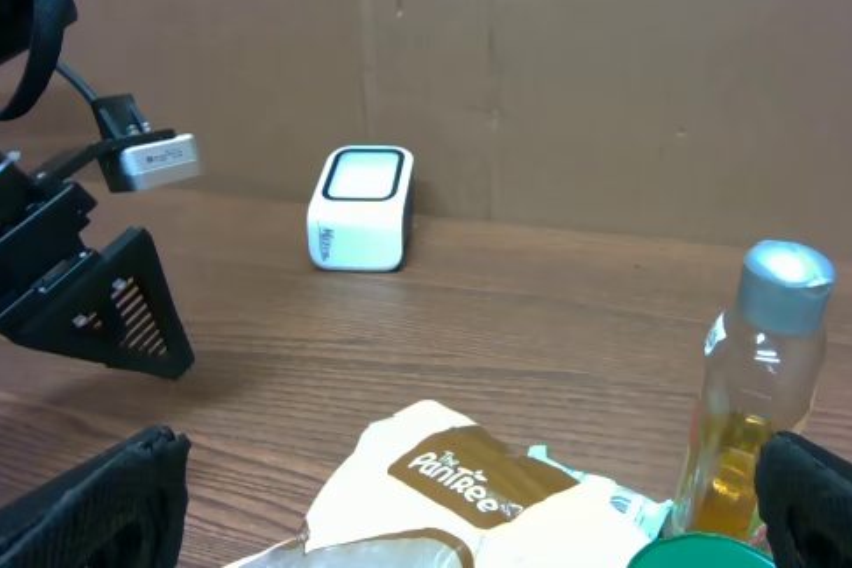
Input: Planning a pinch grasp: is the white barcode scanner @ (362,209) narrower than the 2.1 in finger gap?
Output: no
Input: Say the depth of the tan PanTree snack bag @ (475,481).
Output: Somewhere near 24.9 cm.
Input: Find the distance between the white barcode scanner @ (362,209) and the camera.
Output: 52.3 cm or so.
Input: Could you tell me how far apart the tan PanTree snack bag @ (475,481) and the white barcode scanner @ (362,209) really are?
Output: Looks like 32.6 cm.
